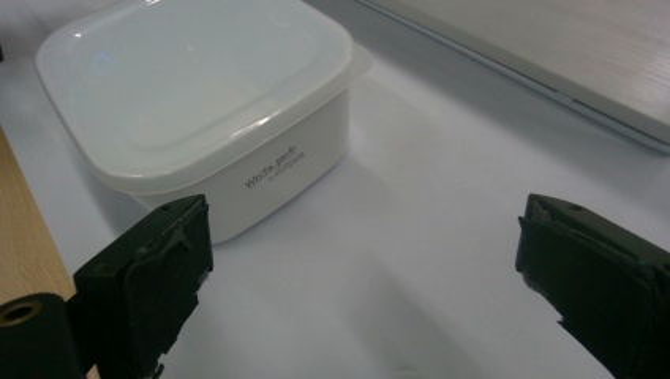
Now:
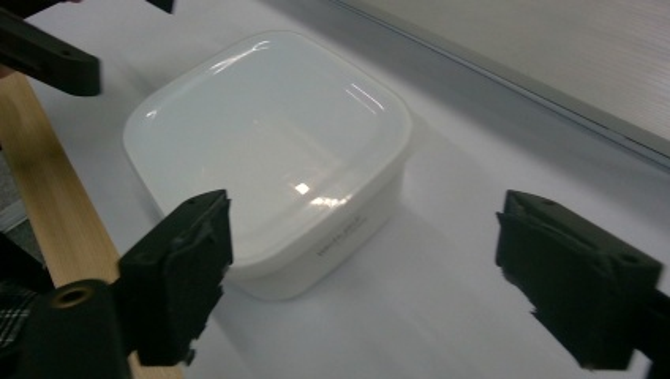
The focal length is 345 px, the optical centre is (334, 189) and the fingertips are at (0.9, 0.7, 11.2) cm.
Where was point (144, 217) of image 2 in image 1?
[71, 165]
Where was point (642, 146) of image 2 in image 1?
[591, 109]
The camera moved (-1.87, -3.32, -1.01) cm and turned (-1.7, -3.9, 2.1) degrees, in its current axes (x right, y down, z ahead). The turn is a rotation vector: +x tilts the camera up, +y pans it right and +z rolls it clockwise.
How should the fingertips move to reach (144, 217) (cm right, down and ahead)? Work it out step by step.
Same point in image 1: (71, 165)
Lens distortion: small
With the camera's turn undone = (71, 165) rotated by (1.7, 3.9, -2.1) degrees = (105, 165)
Shift in y = 165 - 217 = -52 px
Pixels from centre = 165 - 189 = -24 px
Depth = (focal length × move down - pixels from centre × move ahead) / shift = (345 × (-3.32) - (-24) × (-1.01)) / (-52) = (-1145.4 - 24.24) / (-52) = -1169.64 / (-52) = 22.5 cm
Right of the camera = (x - centre x) × depth / focal length = (144 - 334) × 22.5 / 345 = -12.4 cm
Down from the camera = (y - centre y) × depth / focal length = (217 - 189) × 22.5 / 345 = 1.8 cm
From the fingertips = (right, down, depth) - fingertips = (-12.4, 1.8, 22.5) - (0.9, 0.7, 11.2) = (-13.3, 1.1, 11.3) cm
Is that point where the fingertips would close? no
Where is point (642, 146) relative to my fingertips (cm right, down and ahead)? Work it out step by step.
Same point in image 1: (591, 109)
Lens distortion: small
With the camera's turn undone = (591, 109) rotated by (1.7, 3.9, -2.1) degrees = (628, 83)
Shift in y = 83 - 146 = -63 px
Pixels from centre = 83 - 189 = -106 px
Depth = (focal length × move down - pixels from centre × move ahead) / shift = (345 × (-3.32) - (-106) × (-1.01)) / (-63) = (-1145.4 - 107.06) / (-63) = -1252.46 / (-63) = 19.9 cm
Right of the camera ≈ 18.0 cm
Down from the camera ≈ -2.5 cm
From the fingertips = (right, down, depth) - fingertips = (18.0, -2.5, 19.9) - (0.9, 0.7, 11.2) = (17.1, -3.2, 8.7) cm
Is that point where the fingertips would close? no
